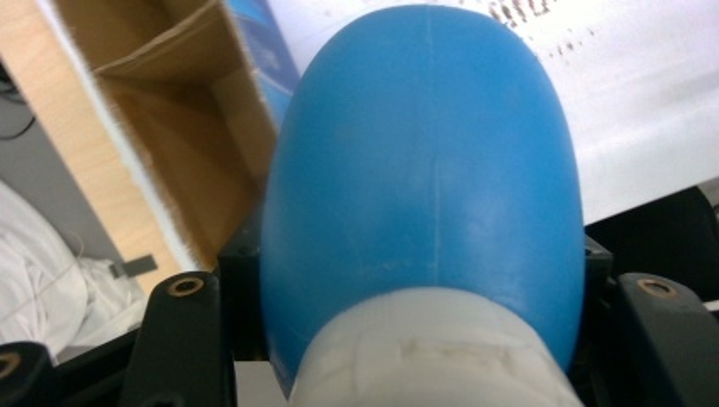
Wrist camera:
Query: For this photo, is the surface at (126,256) or the surface at (245,265) closer to the camera?
Result: the surface at (245,265)
Query: For this photo, is the white collar at (433,348) or the surface at (316,31) closer to the camera?
Result: the white collar at (433,348)
Query: For this photo, is the surface at (336,292) or the surface at (82,304) closer to the camera?
Result: the surface at (336,292)
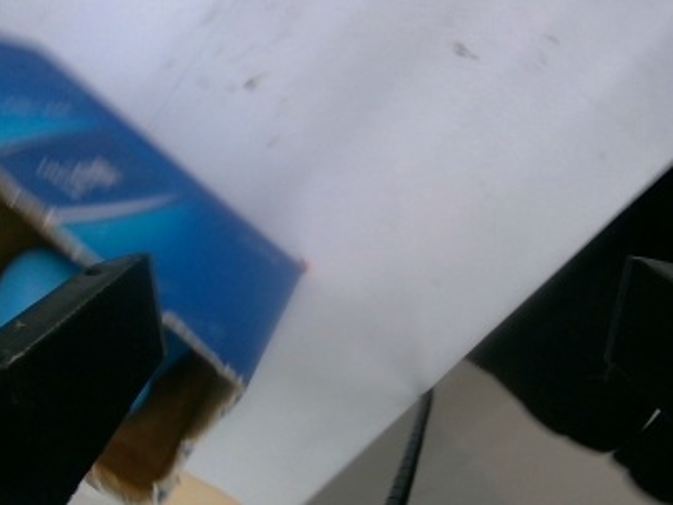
Query: For this photo, is the box at (154,211) or the surface at (306,299) closer to the camera?
Result: the box at (154,211)
Query: For this photo, is the surface at (253,339) or the surface at (638,133) closer to the camera?
Result: the surface at (253,339)
Query: For this photo, is the surface at (215,108) or the surface at (169,259) closer to the camera?
Result: the surface at (169,259)
